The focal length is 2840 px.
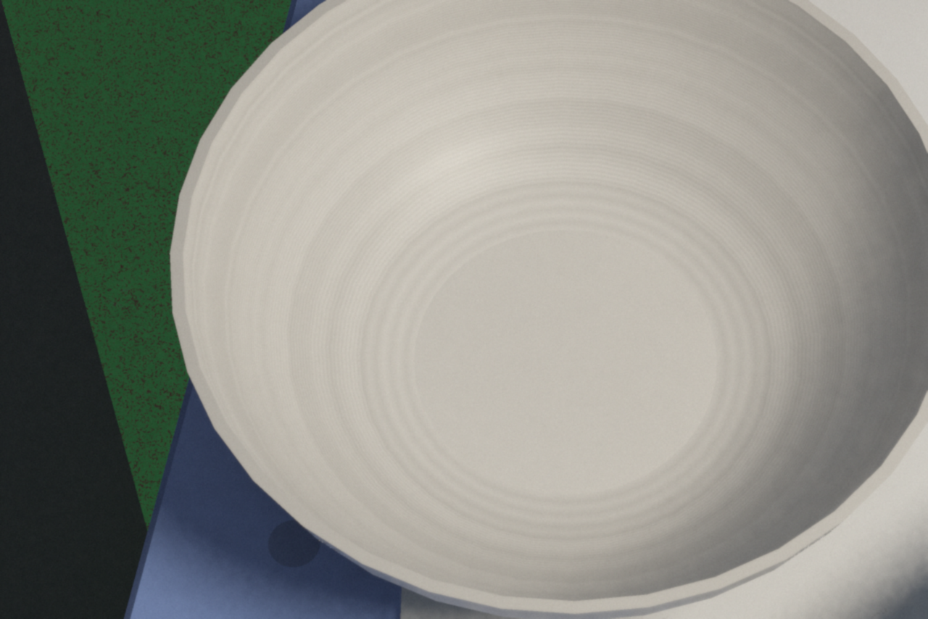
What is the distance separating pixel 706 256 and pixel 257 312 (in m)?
0.117

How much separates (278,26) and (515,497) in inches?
47.65

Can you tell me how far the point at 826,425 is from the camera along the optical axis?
0.686 m

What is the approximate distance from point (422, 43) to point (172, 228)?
3.569 feet

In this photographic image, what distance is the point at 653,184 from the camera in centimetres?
73.4

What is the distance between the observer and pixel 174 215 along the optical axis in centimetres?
180.2

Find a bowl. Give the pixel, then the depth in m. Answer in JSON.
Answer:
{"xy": [561, 291], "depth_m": 0.724}

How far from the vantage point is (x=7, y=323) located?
1.267 m

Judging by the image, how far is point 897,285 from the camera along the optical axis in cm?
68.9

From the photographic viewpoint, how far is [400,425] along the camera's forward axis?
70.4 cm

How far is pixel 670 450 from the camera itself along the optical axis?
0.700m

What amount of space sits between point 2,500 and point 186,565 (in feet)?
2.054

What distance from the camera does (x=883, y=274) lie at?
69.4 centimetres

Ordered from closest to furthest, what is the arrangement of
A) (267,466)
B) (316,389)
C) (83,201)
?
1. (267,466)
2. (316,389)
3. (83,201)

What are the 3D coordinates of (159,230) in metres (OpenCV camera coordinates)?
(-0.192, -0.050, 1.797)

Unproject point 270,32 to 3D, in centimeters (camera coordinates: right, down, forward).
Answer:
(-12.8, -18.3, 187.2)

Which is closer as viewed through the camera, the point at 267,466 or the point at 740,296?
the point at 267,466

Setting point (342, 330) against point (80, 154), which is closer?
point (342, 330)
